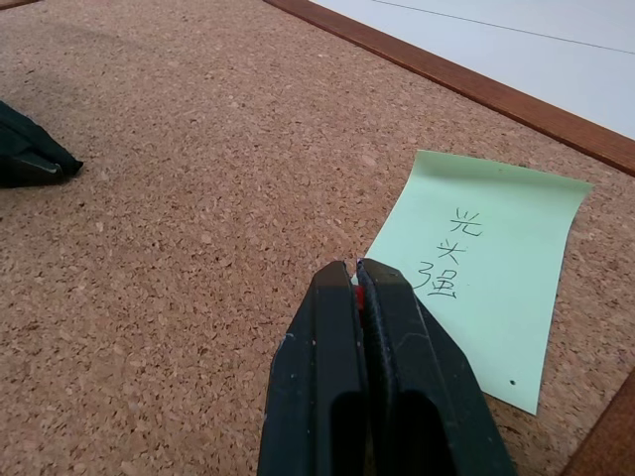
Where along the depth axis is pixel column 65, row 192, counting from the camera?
13.7 centimeters.
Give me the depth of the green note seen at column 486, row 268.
11.2 centimeters.
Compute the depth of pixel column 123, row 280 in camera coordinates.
11.2 centimeters.
